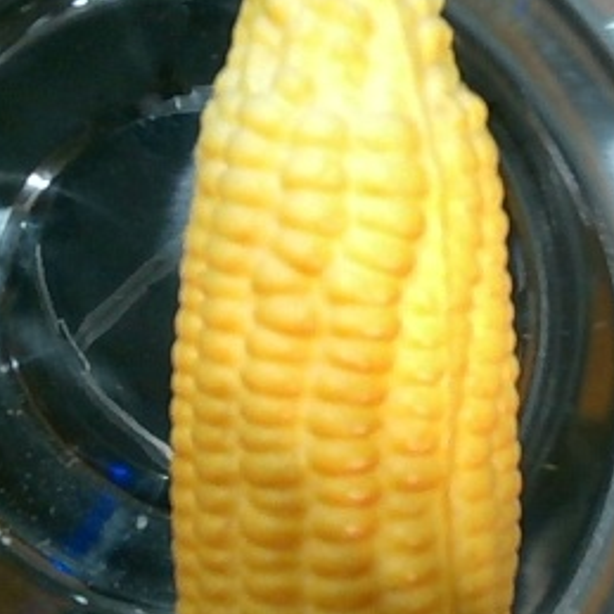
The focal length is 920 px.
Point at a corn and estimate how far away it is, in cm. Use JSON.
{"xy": [347, 487], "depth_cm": 11.4}
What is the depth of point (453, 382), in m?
0.118
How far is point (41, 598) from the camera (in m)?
0.253
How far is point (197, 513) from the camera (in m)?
0.119
